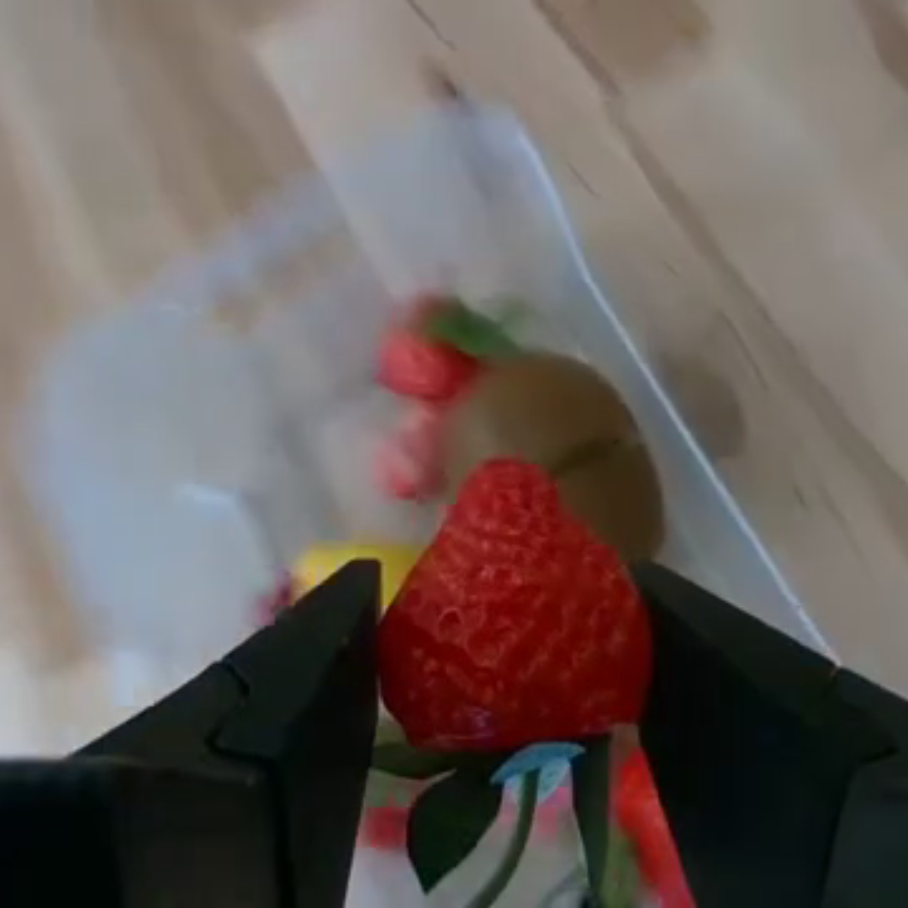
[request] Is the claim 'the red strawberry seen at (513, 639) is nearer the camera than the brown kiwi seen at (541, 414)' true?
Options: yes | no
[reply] yes
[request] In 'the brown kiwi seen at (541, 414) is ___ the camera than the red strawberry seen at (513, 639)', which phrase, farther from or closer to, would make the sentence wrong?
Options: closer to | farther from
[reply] closer to
